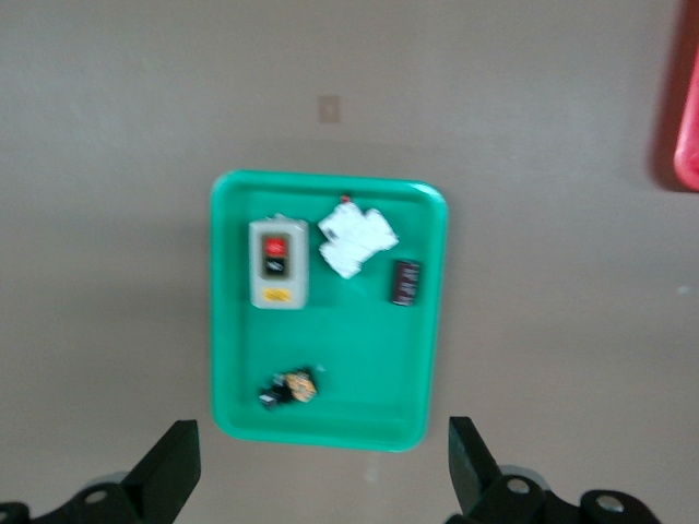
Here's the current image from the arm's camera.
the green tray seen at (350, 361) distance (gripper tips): 37.2 centimetres
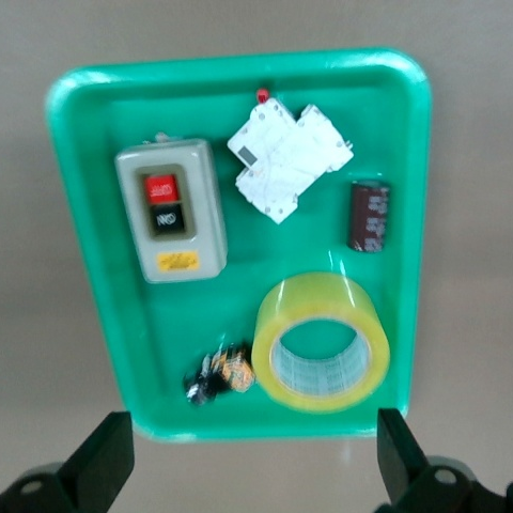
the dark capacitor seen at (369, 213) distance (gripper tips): 18.7 centimetres
